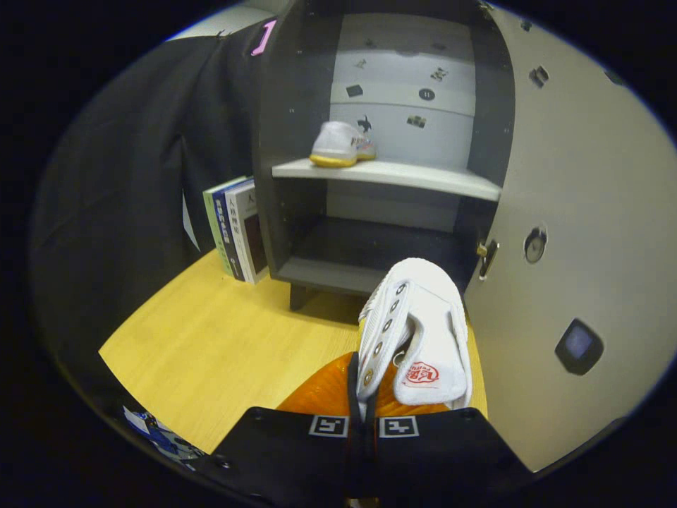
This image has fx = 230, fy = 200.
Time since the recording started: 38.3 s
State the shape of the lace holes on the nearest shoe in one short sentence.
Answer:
The lace holes are round.
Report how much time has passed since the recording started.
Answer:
38.3 s
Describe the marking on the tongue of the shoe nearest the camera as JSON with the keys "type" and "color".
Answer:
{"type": "printed logo", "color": "red"}
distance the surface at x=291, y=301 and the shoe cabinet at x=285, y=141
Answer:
35.3 cm
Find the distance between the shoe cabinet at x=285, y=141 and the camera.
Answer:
32.7 cm
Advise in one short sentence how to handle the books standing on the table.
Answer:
Grip one book firmly by its spine and slide it out slowly so the others don't topple.
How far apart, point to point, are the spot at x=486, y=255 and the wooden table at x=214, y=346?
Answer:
51.0 cm
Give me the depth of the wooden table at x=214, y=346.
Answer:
38.1 cm
